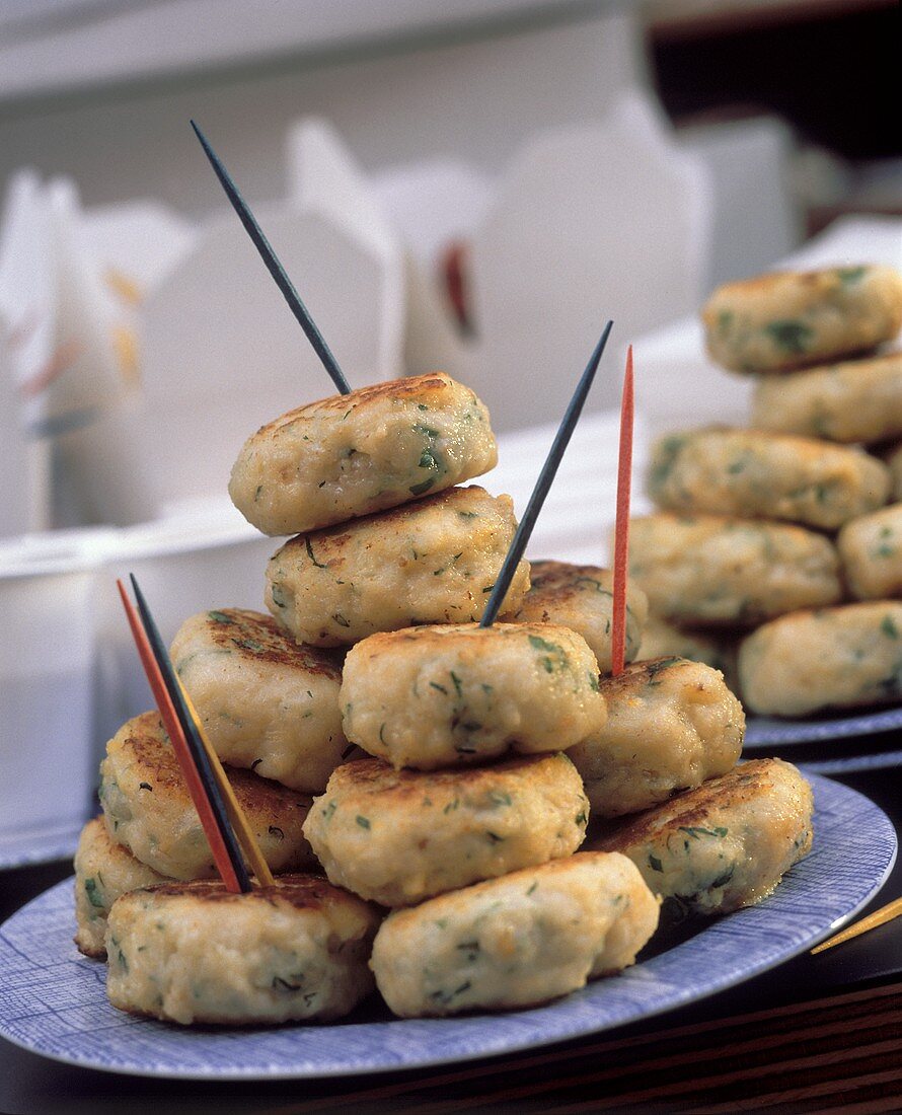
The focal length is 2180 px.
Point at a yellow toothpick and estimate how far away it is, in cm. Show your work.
Location: (232, 804)
Edge pixels: (178, 683), (268, 884)
Size in pixels = sqrt((268 - 178)^2 + (884 - 683)^2) = 220 px
Real size: about 3.7 cm
Depth = focal length * real size / size in pixels = 2180 * 3.7 / 220 = 36.7 cm
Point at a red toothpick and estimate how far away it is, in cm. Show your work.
Location: (622, 521)
Edge pixels: (615, 675), (631, 345)
Size in pixels = sqrt((631 - 615)^2 + (675 - 345)^2) = 330 px
Real size: about 5.9 cm
Depth = focal length * real size / size in pixels = 2180 * 5.9 / 330 = 39.0 cm
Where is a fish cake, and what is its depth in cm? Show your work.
Location: (514, 937)
Edge pixels: (376, 977), (655, 899)
Size in pixels = sqrt((655 - 376)^2 + (977 - 899)^2) = 290 px
Real size: about 4.4 cm
Depth = focal length * real size / size in pixels = 2180 * 4.4 / 290 = 33.1 cm
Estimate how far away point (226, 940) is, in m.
0.344
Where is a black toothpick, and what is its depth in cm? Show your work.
Location: (192, 738)
Edge pixels: (132, 573), (247, 890)
Size in pixels = sqrt((247 - 132)^2 + (890 - 573)^2) = 337 px
Real size: about 5.6 cm
Depth = focal length * real size / size in pixels = 2180 * 5.6 / 337 = 36.2 cm
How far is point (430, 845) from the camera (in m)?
0.341
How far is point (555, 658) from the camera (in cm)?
35.2
